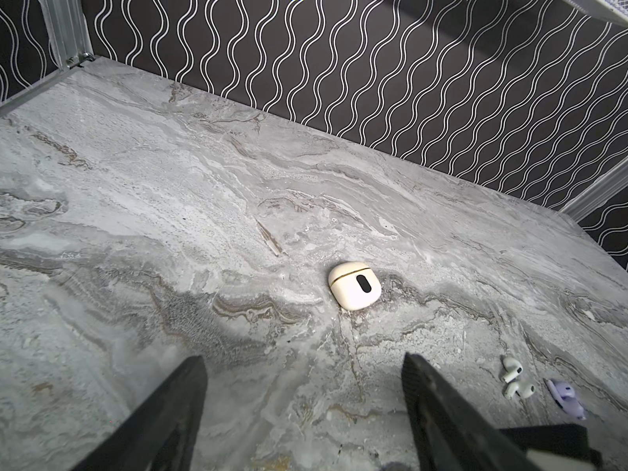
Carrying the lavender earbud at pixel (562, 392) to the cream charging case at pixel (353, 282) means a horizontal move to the left in the frame.
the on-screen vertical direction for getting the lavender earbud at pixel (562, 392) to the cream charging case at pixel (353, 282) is up
